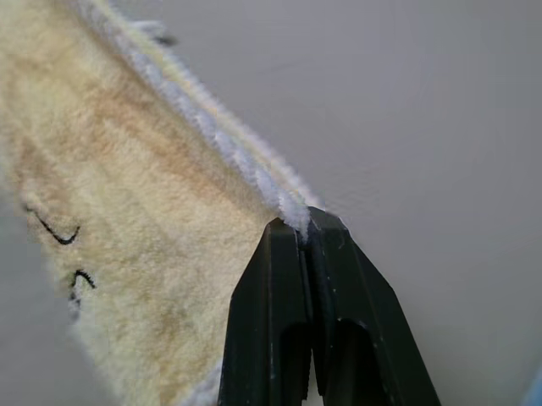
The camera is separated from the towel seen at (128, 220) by 12 cm.
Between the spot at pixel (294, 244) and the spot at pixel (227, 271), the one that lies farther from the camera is the spot at pixel (227, 271).
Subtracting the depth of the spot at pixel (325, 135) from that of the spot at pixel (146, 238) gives -9 cm.
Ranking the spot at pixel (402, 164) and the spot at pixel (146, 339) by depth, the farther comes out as the spot at pixel (402, 164).
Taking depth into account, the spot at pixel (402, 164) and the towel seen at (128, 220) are 16 cm apart.
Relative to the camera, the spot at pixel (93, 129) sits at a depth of 14 cm.
